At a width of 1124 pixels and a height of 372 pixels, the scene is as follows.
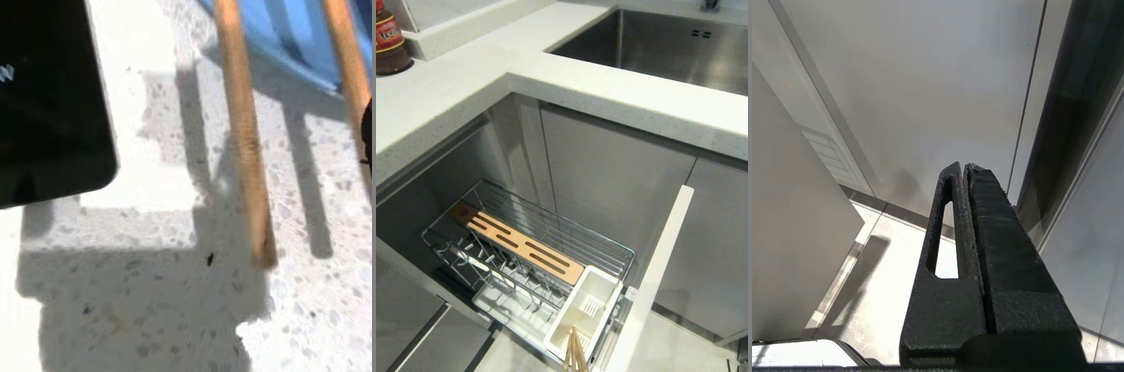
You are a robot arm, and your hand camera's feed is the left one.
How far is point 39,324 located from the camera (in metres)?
0.174

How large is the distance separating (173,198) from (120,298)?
38mm

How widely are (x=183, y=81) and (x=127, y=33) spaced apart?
1.08 inches

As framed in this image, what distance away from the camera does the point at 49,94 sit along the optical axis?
177mm

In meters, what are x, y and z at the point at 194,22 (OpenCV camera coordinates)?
(0.002, -0.061, 0.198)

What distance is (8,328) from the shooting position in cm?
17.2

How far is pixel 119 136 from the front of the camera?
0.188 meters

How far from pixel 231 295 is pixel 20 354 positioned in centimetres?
7.1

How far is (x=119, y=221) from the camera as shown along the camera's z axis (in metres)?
0.183

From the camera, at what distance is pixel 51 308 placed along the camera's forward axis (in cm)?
17.5

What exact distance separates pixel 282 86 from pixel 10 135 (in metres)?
0.098

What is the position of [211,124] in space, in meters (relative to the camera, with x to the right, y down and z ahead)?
(0.008, -0.022, 0.193)

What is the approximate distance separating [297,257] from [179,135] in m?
0.058

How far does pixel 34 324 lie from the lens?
173mm

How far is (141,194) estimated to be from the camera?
0.607ft

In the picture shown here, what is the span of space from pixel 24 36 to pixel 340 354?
150 millimetres

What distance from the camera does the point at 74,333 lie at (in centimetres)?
17.5

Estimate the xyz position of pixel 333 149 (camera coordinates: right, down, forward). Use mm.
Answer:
(51, -13, 197)
